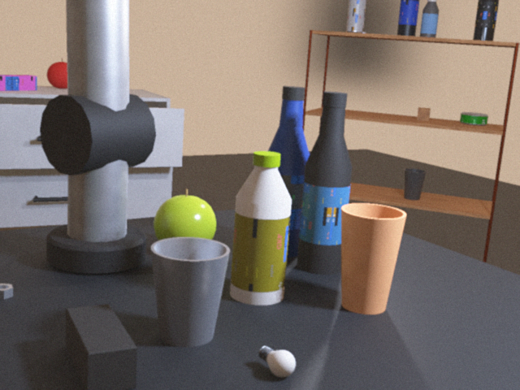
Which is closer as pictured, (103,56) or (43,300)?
(43,300)

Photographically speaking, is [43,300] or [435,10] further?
[435,10]

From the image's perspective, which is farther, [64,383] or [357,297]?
[357,297]

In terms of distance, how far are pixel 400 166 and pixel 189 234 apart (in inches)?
211.67

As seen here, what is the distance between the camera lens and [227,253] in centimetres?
63.0

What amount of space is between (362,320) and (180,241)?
217 mm

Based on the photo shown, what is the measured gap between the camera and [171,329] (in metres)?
0.627

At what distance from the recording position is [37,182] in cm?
166.8

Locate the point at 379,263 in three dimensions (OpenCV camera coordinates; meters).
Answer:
(0.130, 0.074, 0.722)

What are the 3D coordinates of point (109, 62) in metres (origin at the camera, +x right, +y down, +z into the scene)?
(-0.175, -0.153, 0.775)

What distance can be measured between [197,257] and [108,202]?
0.190 meters

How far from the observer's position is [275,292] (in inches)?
29.51

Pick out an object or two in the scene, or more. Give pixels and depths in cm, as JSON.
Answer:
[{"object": "bottle", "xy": [325, 192], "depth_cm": 83.7}]

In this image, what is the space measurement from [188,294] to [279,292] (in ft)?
0.552

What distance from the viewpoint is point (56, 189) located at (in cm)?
169.2

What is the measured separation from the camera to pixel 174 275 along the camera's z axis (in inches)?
23.89

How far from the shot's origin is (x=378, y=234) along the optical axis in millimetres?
710

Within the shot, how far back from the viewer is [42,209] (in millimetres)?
1689
